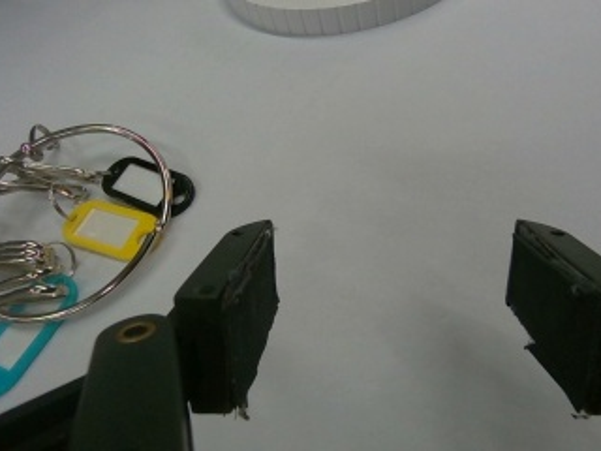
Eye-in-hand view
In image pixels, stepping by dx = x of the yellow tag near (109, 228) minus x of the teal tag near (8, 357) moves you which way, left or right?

right

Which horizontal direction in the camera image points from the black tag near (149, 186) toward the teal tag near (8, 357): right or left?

left

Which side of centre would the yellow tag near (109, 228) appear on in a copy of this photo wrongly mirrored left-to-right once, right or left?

right

